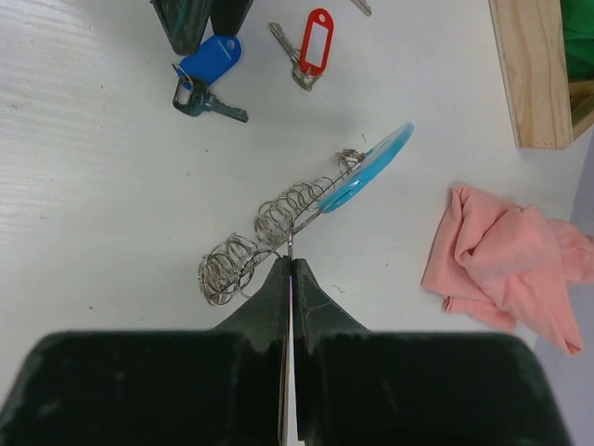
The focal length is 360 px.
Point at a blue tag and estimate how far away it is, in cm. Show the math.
Location: (217, 55)
Edges: (192, 76), (237, 38)
Apparent span = sqrt((237 - 192)^2 + (76 - 38)^2) = 59 px
Actual span: about 4.0 cm
Depth = focal length * actual span / apparent span = 360 * 4.0 / 59 = 24.4 cm
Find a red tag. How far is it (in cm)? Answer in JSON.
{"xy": [320, 23], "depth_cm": 26.7}
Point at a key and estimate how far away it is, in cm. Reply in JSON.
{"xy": [200, 101], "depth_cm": 23.7}
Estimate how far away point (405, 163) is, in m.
0.338
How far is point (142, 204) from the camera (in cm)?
23.7
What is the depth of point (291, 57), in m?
0.263
